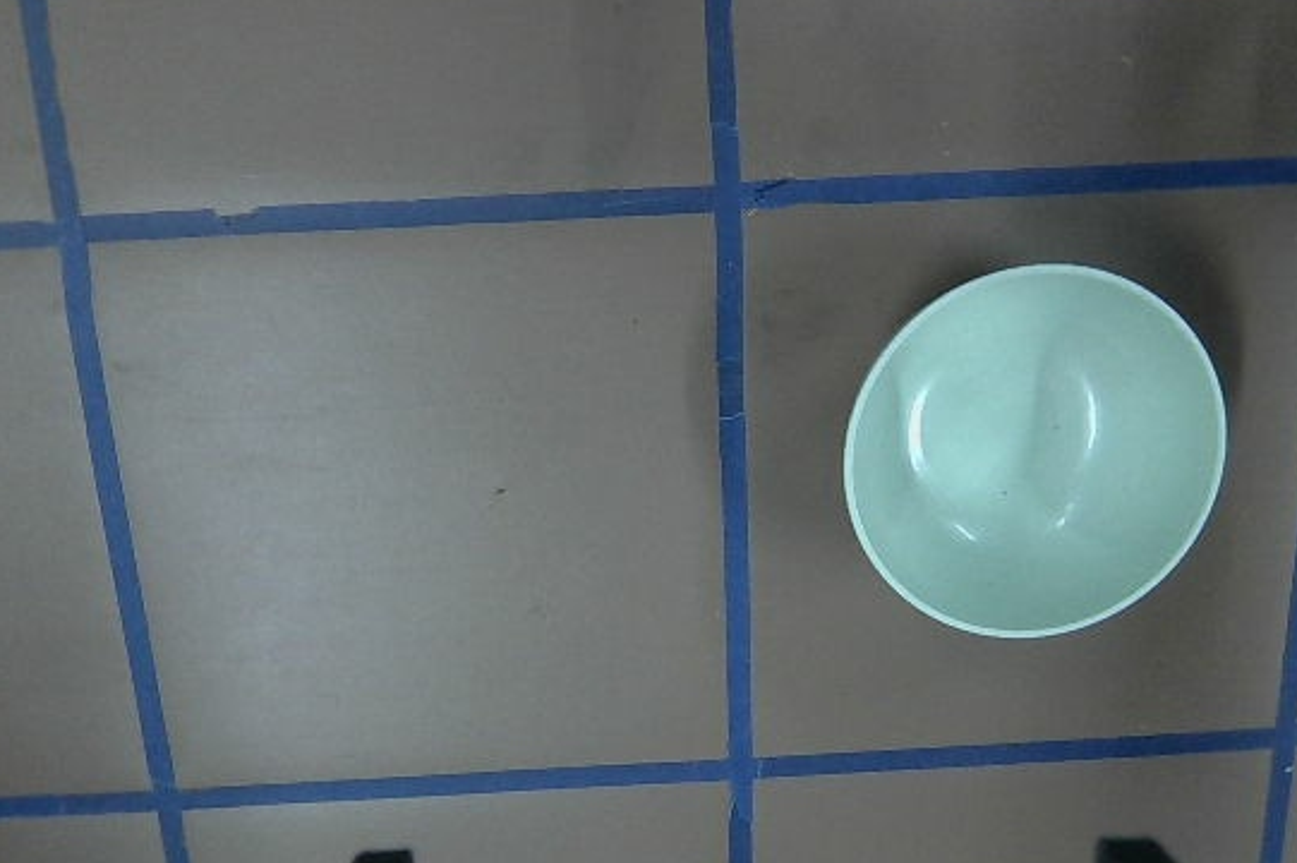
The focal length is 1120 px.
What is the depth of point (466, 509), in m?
0.445
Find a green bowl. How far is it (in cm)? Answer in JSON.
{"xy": [1036, 444], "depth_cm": 44.1}
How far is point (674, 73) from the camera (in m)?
0.405
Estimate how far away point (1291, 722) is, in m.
0.481
